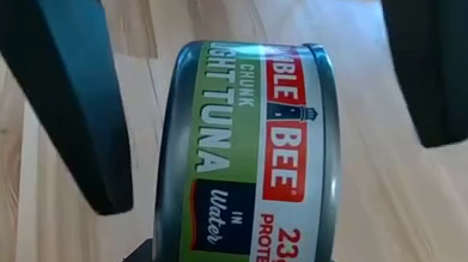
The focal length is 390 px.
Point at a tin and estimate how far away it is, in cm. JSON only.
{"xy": [247, 192], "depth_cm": 7.2}
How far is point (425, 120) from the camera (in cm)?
6.5
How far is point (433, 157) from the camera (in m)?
0.316
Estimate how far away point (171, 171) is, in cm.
7.4
